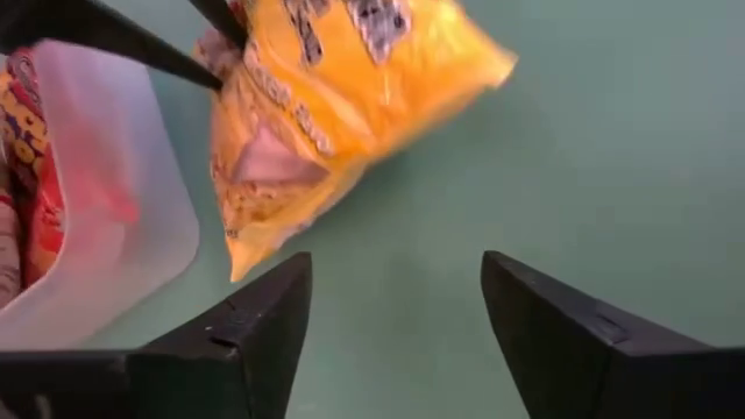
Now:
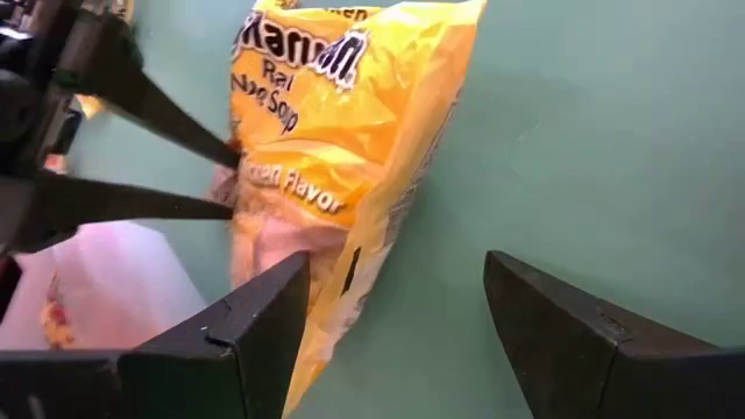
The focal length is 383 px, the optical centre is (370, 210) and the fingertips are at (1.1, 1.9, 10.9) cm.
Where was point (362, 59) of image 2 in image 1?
[399, 46]
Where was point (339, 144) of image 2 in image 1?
[353, 105]
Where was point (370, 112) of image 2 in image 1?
[389, 95]
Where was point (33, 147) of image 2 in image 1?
out of view
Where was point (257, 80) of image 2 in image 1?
out of view
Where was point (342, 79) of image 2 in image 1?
[375, 51]
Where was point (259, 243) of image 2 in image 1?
[248, 150]
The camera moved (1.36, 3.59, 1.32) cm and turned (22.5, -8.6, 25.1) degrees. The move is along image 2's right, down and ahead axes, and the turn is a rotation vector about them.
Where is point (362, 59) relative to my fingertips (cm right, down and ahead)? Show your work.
Same point in image 1: (399, 46)
Lens distortion: small
With the camera's turn undone = (399, 46) rotated by (-22.5, 8.6, -25.1) degrees = (415, 191)
Shift in y = 191 - 59 = 132 px
Pixels from centre = 191 - 210 = -19 px
Depth = (focal length × move down - pixels from centre × move ahead) / shift = (383 × 3.59 - (-19) × 1.32) / 132 = (1374.97 - (-25.08)) / 132 = 1400.05 / 132 = 10.6 cm
Right of the camera = (x - centre x) × depth / focal length = (362 - 370) × 10.6 / 383 = -0.2 cm
Down from the camera = (y - centre y) × depth / focal length = (59 - 210) × 10.6 / 383 = -4.2 cm
From the fingertips = (right, down, depth) - fingertips = (-0.2, -4.2, 10.6) - (1.1, 1.9, 10.9) = (-1.3, -6.1, -0.3) cm
Would the fingertips close on that exact spot? no
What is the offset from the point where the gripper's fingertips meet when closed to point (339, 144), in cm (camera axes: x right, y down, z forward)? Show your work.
Same point in image 1: (353, 105)
Lens distortion: small
With the camera's turn undone = (353, 105) rotated by (-22.5, 8.6, -25.1) degrees = (400, 258)
Shift in y = 258 - 144 = 114 px
Pixels from centre = 258 - 210 = 48 px
Depth = (focal length × move down - pixels from centre × move ahead) / shift = (383 × 3.59 - 48 × 1.32) / 114 = (1374.97 - 63.36) / 114 = 1311.61 / 114 = 11.5 cm
Right of the camera = (x - centre x) × depth / focal length = (339 - 370) × 11.5 / 383 = -0.9 cm
Down from the camera = (y - centre y) × depth / focal length = (144 - 210) × 11.5 / 383 = -2.0 cm
From the fingertips = (right, down, depth) - fingertips = (-0.9, -2.0, 11.5) - (1.1, 1.9, 10.9) = (-2.0, -3.9, 0.6) cm
Would the fingertips close on that exact spot? no
